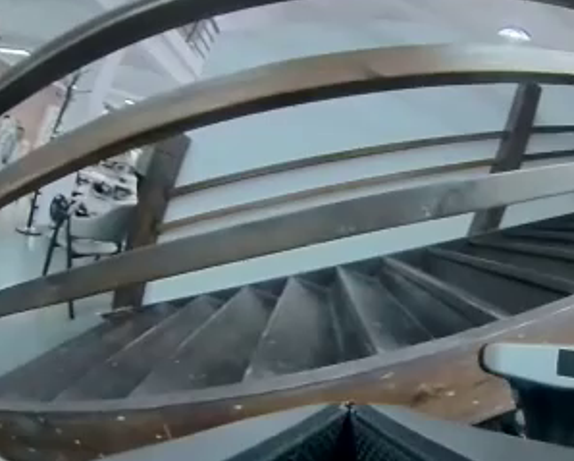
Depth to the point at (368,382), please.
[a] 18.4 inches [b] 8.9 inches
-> a
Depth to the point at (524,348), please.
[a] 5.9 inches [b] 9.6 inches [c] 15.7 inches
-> a
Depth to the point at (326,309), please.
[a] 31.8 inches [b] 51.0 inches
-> b
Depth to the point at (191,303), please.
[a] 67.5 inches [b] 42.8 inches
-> a
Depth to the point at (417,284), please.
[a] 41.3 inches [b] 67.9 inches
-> a
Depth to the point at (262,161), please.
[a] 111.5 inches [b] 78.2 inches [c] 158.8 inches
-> b
